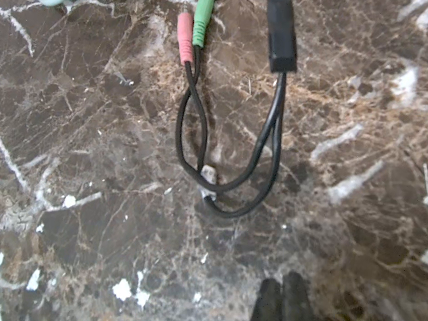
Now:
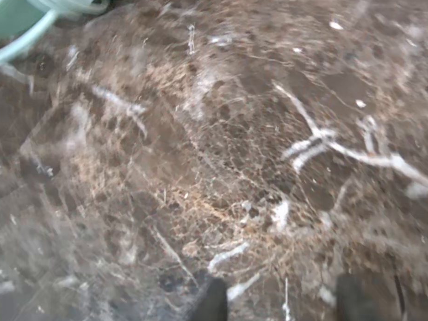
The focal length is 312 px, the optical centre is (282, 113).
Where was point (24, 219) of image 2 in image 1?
[110, 131]
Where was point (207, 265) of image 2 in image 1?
[308, 157]
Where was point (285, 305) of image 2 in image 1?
[427, 199]
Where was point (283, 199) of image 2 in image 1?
[407, 66]
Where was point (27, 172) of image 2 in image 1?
[111, 88]
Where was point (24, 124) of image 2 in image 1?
[107, 46]
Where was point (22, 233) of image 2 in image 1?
[108, 145]
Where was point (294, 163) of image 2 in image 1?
[419, 20]
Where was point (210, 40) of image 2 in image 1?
out of view
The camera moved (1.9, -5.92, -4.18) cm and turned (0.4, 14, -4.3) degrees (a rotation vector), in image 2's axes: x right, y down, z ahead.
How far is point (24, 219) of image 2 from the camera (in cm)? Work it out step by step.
In image 1: (110, 131)
Lens distortion: small, but non-square pixels can throw off triangulation
Depth by eye ≈ 19.3 cm
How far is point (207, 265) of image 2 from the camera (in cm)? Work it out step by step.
In image 1: (308, 157)
Lens distortion: small, but non-square pixels can throw off triangulation
Depth by eye ≈ 16.8 cm
